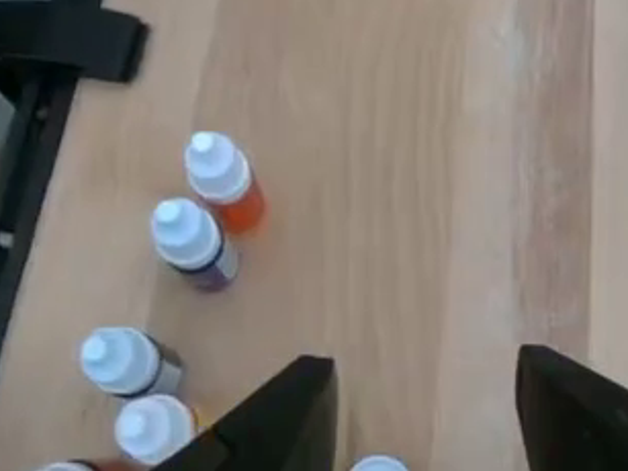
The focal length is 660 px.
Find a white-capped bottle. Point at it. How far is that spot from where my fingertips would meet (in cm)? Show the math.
Where the fingertips would meet: at (429, 371), depth ≈ 10.9 cm
White-capped bottle: at (191, 244), depth ≈ 17.9 cm
Forward = object depth − fingertip depth = 17.9 − 10.9 = 7.0 cm
Right of the fingertips ≈ -5.8 cm
Down from the fingertips ≈ -2.2 cm
Total distance = √(forward² + right² + down²) = √(7.0² + (-5.8)² + (-2.2)²) = 9.4 cm
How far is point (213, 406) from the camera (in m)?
0.20
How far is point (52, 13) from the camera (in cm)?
23.6
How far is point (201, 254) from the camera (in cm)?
18.5
